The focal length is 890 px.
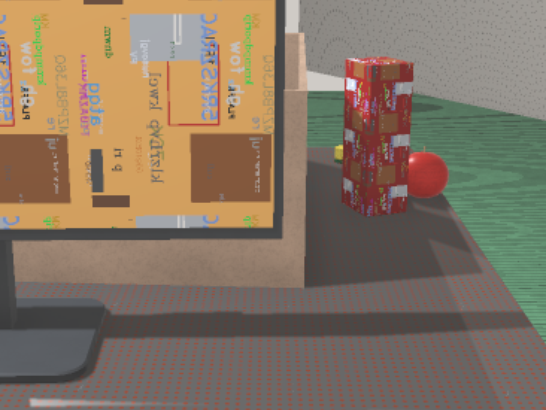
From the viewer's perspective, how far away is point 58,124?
786mm

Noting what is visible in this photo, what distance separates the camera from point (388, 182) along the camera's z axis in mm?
1239

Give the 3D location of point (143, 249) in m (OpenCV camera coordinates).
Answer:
(-0.142, 0.049, 0.980)

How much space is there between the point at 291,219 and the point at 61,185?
269mm

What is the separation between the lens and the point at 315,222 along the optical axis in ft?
3.979

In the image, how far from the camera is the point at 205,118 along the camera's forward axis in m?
0.791

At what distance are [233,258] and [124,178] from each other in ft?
0.708

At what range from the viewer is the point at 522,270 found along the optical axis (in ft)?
9.000

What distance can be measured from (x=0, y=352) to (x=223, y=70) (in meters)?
0.324

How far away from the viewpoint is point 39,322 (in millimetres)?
867

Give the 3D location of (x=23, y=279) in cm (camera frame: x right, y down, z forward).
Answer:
(-28.0, 8.4, 99.4)

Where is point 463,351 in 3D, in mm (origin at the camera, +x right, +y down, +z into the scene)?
(177, 136, 844)

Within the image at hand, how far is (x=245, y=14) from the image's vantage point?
767mm

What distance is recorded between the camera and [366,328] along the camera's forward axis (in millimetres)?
888

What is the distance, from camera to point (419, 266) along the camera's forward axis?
1058mm
